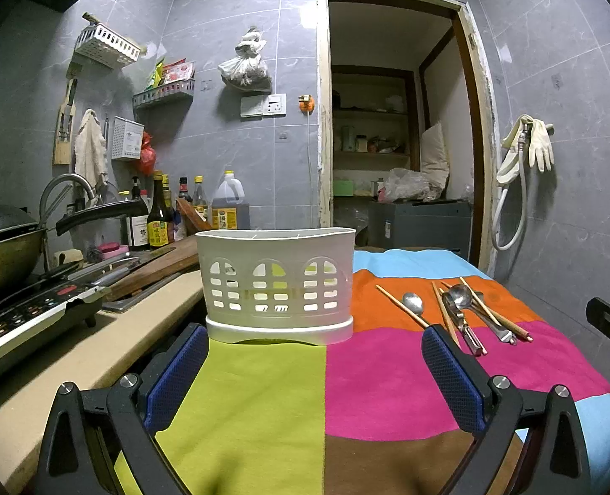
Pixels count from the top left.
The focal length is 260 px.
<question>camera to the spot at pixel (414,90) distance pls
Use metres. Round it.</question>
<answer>1.84 m</answer>
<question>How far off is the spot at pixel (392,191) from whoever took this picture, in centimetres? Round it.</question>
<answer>138 cm</answer>
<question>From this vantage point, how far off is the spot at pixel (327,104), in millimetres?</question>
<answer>861 mm</answer>
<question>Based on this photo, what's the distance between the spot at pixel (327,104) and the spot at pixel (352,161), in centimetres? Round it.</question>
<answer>133 cm</answer>
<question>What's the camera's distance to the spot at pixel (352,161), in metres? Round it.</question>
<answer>2.14 m</answer>
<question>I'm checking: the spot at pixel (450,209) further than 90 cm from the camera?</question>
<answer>yes</answer>
